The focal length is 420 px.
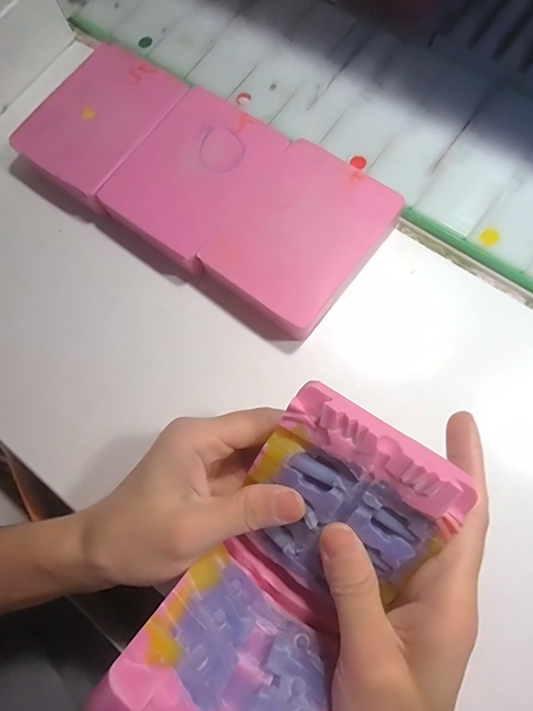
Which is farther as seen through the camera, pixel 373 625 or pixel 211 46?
pixel 211 46

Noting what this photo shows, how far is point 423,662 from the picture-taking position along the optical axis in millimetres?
150

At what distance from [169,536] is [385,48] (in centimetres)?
34.2

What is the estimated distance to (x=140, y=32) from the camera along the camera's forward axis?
31.5 cm

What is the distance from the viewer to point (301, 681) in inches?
6.66

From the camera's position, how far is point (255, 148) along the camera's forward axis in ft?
0.85

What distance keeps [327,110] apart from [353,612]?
293 millimetres

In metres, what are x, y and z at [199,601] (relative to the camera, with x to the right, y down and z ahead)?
(-0.027, 0.100, 0.172)

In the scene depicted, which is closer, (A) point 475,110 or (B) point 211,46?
(A) point 475,110

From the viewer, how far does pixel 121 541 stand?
0.571ft

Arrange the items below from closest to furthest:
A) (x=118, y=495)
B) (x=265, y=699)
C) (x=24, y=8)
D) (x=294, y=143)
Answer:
(x=265, y=699) → (x=118, y=495) → (x=294, y=143) → (x=24, y=8)

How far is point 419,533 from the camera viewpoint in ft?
0.55

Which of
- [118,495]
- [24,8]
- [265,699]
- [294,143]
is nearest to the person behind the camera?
[265,699]

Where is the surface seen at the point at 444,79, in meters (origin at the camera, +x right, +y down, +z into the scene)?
(0.122, -0.190, 0.289)

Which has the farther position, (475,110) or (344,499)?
(475,110)

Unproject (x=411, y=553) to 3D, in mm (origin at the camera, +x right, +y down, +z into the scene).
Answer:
(59, 81, 172)

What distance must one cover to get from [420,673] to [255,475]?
9.3 centimetres

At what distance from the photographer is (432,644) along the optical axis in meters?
0.15

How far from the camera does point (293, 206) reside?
255 millimetres

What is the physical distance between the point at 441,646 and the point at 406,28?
37.6 cm

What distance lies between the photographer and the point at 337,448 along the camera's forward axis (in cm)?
17.0

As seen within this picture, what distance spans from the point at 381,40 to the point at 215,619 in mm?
372
